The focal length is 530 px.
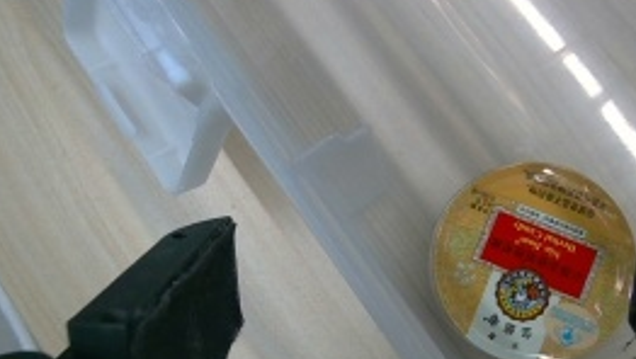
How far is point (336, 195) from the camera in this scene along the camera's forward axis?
21.3cm

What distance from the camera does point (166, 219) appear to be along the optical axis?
0.733 ft

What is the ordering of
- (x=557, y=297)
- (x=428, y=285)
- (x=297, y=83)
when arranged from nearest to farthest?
1. (x=557, y=297)
2. (x=428, y=285)
3. (x=297, y=83)

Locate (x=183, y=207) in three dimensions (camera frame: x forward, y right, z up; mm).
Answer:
(223, -54, -12)

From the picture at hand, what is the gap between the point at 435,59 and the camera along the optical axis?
0.707 feet

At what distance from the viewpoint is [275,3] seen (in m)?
0.231

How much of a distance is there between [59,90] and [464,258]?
0.598ft

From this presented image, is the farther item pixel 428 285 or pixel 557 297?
pixel 428 285

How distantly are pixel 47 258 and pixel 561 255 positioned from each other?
0.201 meters

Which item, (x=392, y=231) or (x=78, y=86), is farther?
(x=78, y=86)

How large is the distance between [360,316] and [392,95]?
0.090m

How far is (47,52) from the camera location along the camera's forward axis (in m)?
0.245

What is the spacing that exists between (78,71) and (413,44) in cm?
14.2

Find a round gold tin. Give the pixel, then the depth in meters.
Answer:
[532,260], 0.171 meters

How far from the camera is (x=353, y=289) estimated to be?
0.206 meters

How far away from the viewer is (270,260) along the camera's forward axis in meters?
0.214

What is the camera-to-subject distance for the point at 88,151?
234 millimetres

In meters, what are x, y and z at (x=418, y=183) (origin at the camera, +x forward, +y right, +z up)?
(0.208, 0.040, -0.001)
